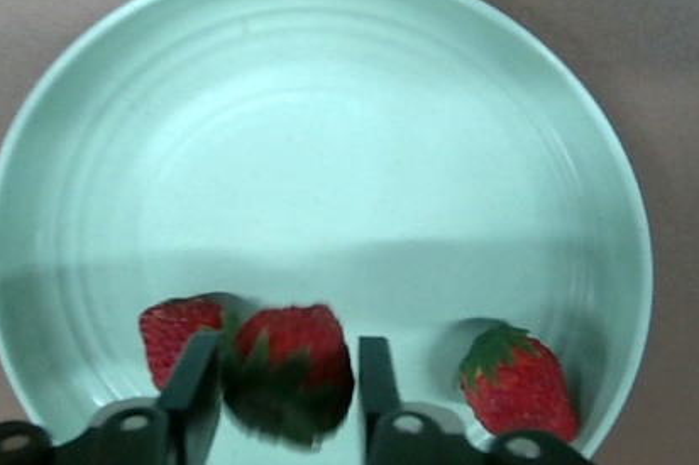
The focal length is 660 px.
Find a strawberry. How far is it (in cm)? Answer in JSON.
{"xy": [510, 374], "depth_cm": 19.0}
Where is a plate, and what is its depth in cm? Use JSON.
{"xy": [335, 132], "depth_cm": 20.3}
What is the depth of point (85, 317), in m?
0.218
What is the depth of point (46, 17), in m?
0.208
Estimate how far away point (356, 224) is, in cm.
21.0
